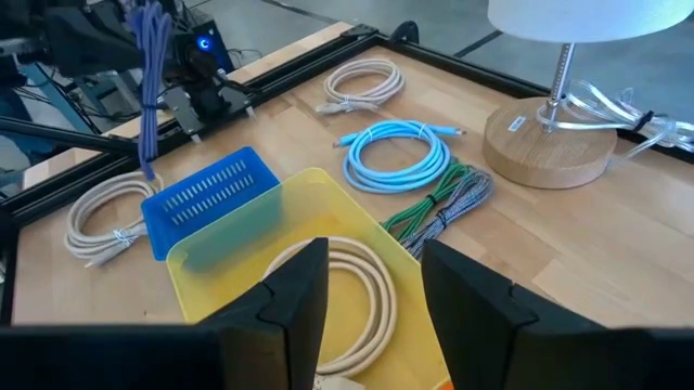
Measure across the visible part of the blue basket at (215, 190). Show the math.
Physical size ~ 15.7 cm
Edges: (149, 233), (260, 159)
Apparent size = sqrt((260 - 149)**2 + (233 - 159)**2) = 133 px
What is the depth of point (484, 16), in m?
2.70
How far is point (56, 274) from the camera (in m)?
0.47
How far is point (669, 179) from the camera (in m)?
0.38
